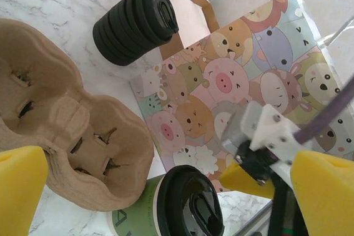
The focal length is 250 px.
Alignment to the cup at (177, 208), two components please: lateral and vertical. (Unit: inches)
0.3 inches to the right, 5.5 inches down

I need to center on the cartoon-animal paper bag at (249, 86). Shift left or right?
right

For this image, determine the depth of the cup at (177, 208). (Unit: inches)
8.9 inches

